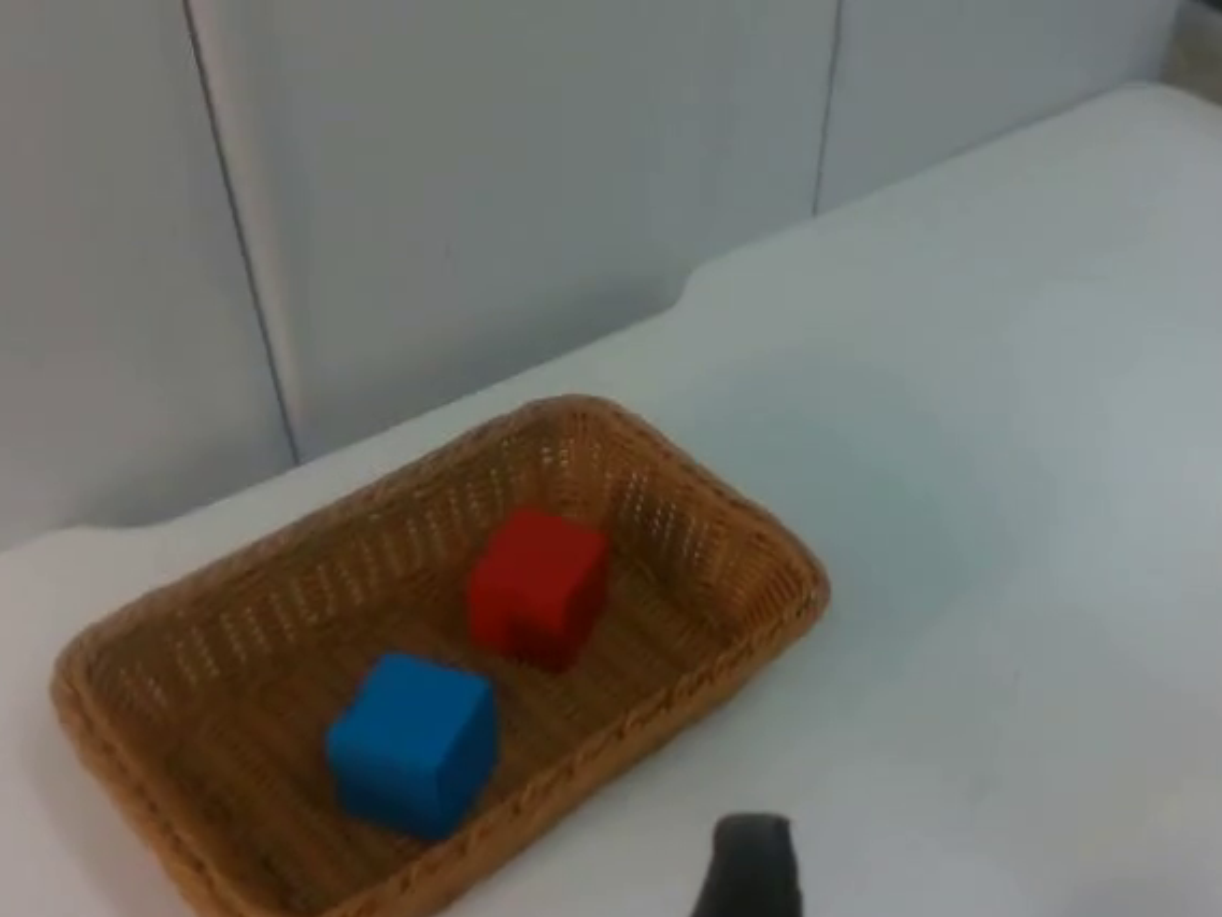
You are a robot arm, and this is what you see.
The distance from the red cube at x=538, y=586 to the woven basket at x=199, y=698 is 6.1 inches.
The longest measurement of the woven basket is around 11.3 inches.
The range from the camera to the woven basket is 22.8 inches.
